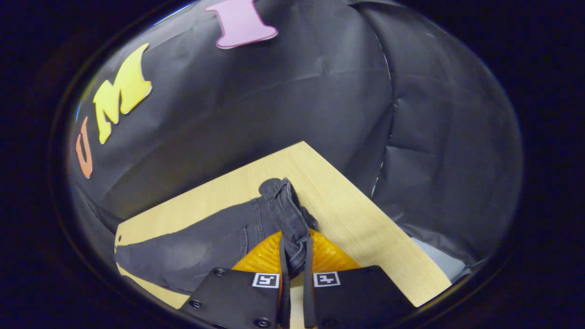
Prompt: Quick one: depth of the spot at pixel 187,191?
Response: Estimated at 43.3 cm.

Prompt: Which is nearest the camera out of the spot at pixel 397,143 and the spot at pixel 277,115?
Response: Pretty sure it's the spot at pixel 277,115.

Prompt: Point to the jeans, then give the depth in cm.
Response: 212,241, 20.4 cm

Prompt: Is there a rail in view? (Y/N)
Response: N.

